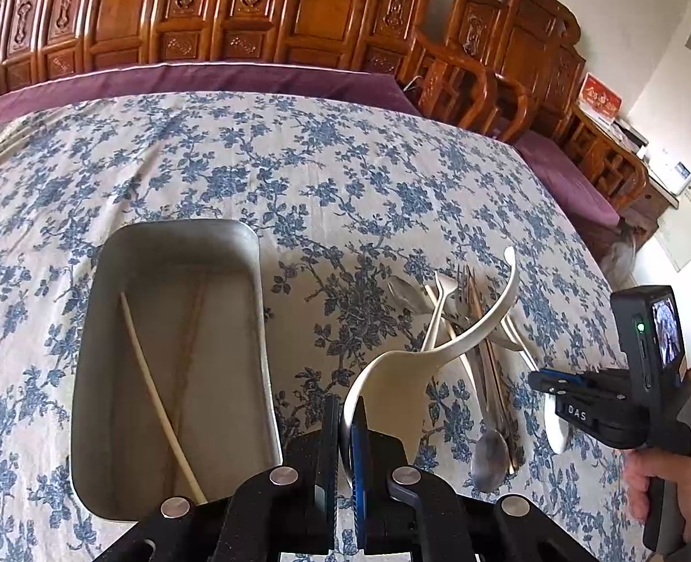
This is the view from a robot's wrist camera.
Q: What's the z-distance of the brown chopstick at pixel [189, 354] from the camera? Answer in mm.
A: 237 millimeters
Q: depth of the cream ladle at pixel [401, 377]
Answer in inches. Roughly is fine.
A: 5 inches
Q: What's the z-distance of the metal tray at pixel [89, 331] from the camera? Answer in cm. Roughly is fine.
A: 18 centimeters
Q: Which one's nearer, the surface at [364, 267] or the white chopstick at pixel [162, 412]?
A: the white chopstick at pixel [162, 412]
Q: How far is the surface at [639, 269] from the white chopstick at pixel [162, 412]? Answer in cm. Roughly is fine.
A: 206 centimeters
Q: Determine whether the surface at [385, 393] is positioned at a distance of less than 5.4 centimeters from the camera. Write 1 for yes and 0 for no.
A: 0
